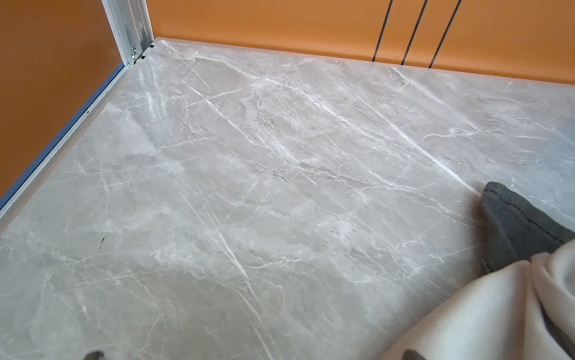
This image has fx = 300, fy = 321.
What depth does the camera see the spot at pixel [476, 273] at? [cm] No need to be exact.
22 centimetres.
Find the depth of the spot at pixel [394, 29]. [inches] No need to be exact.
16 inches.
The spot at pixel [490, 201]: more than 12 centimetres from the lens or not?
Yes.
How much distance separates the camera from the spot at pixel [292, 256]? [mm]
209 millimetres.
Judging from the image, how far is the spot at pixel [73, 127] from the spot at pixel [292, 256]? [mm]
313 millimetres.
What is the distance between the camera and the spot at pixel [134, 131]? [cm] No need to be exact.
28 centimetres.
